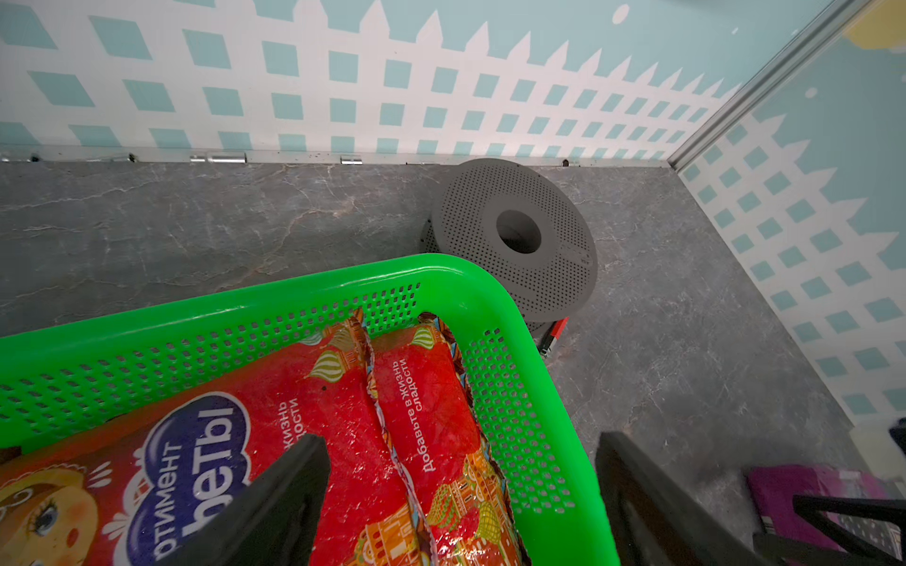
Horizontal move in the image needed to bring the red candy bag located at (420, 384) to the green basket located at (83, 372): left.
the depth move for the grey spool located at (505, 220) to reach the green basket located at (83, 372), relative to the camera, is closer
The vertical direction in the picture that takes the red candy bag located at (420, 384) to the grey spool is up.
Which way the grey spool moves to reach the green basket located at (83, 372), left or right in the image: left.
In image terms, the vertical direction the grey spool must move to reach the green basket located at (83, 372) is down.
